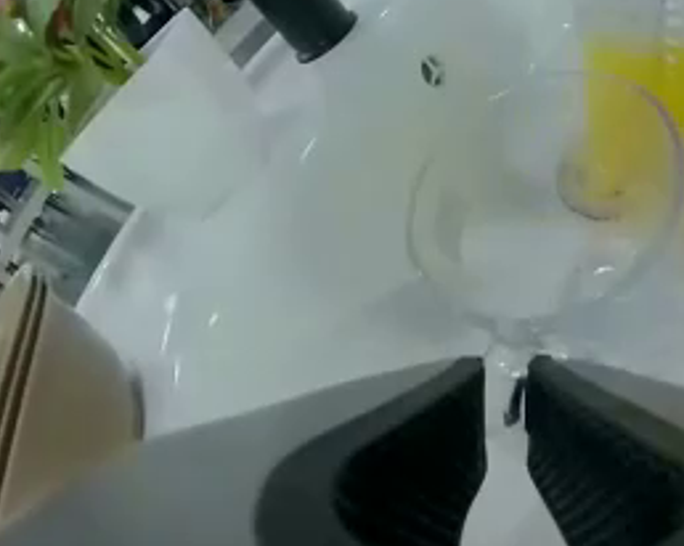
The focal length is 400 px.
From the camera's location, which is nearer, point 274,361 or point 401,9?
point 274,361

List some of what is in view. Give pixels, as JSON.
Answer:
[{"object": "cup", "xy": [536, 213]}]

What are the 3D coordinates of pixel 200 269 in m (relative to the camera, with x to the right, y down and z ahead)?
(-0.062, 0.000, 0.188)

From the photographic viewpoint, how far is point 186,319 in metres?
0.177

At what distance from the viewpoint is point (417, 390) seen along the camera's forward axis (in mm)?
99

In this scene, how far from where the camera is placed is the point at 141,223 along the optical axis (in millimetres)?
245

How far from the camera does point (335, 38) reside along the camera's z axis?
8.29 inches

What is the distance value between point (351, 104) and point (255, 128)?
0.167ft

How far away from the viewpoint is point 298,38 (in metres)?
0.211

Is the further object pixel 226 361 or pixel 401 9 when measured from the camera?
pixel 401 9

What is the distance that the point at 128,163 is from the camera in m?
0.165

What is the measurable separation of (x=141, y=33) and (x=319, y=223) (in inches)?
156.72

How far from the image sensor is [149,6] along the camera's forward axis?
9.898ft

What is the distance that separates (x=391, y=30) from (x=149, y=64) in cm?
12.3

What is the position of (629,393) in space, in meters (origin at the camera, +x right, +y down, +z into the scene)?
(0.060, 0.031, 0.075)

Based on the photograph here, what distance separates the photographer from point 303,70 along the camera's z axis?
0.721ft

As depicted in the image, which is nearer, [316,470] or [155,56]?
[316,470]

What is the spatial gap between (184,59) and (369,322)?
0.123 metres
